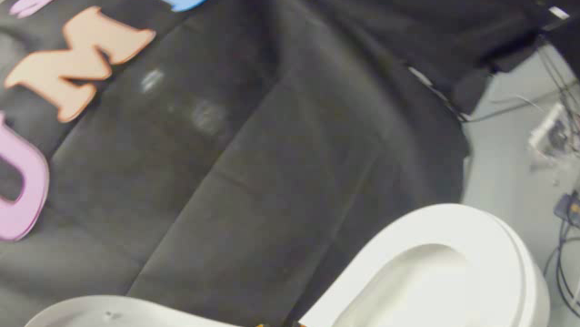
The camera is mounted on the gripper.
Find the depth of the black cloth wall at (239, 148).
Answer: The camera is 27.6 inches from the black cloth wall at (239, 148).
What's the depth to point (288, 185)?
Answer: 28.3 inches from the camera.
Depth estimate for point (512, 163), please.
Answer: Somewhere near 26.0 inches.
point (262, 127) vs point (376, 28), which is further away
Answer: My answer is point (376, 28).
Find the distance between point (356, 56) and the camera.
Answer: It's 36.1 inches away.
Estimate the distance between the camera and point (169, 59).
Answer: Estimated at 26.8 inches.
From the camera, how far is point (168, 197)?
Answer: 24.3 inches, roughly.
